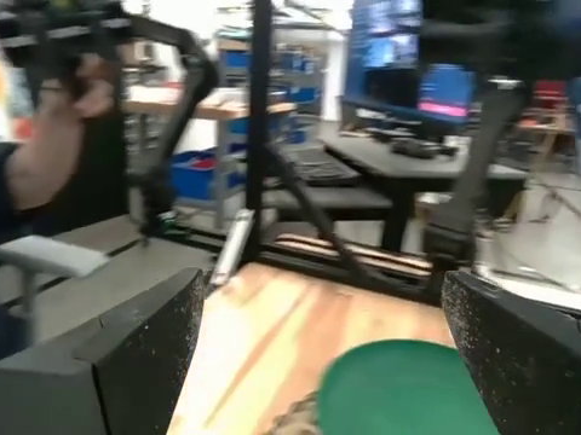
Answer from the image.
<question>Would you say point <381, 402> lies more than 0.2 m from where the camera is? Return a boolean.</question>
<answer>True</answer>
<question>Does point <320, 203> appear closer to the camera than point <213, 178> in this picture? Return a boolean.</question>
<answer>True</answer>
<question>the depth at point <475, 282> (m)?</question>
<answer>0.097 m.</answer>
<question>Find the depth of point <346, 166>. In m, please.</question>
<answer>1.494 m.</answer>
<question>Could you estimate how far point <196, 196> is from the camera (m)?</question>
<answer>3.347 m.</answer>
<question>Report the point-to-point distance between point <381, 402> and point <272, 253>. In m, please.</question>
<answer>0.478 m.</answer>
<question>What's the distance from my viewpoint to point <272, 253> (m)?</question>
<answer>0.884 m.</answer>
